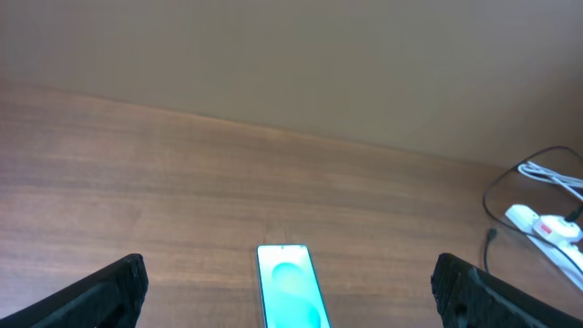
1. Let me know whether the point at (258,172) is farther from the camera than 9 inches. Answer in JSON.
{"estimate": true}
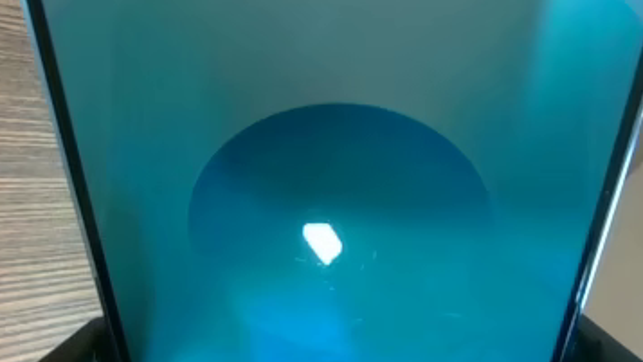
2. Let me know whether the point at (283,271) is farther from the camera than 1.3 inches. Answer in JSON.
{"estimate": true}
